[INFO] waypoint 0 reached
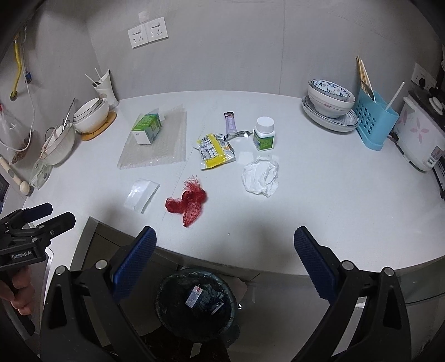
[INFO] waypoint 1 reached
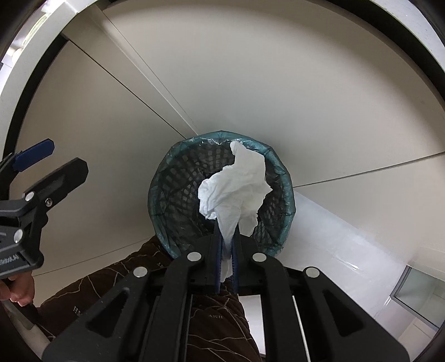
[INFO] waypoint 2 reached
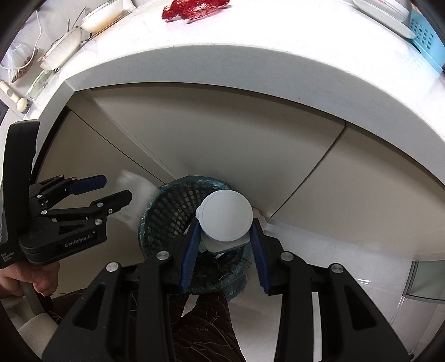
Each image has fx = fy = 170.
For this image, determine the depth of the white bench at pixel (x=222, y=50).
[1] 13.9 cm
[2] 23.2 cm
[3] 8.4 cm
[3] 8.4 cm
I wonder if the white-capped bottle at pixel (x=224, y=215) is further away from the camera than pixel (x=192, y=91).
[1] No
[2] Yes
[1] No
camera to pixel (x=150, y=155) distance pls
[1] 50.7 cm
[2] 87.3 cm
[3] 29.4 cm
[1] 50.7 cm
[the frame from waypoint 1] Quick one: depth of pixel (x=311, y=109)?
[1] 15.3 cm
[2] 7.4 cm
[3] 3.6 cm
[1] 15.3 cm
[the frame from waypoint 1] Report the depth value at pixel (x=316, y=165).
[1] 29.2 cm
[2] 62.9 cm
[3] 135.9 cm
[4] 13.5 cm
[1] 29.2 cm
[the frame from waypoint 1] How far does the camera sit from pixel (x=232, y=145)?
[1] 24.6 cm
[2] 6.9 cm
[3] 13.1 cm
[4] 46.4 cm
[3] 13.1 cm
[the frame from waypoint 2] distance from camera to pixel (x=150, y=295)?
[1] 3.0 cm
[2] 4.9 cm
[2] 4.9 cm
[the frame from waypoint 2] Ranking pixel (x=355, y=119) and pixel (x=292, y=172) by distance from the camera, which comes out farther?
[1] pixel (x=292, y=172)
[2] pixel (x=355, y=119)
[1] pixel (x=292, y=172)
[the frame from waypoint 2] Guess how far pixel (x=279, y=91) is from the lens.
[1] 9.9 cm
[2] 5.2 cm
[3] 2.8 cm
[1] 9.9 cm
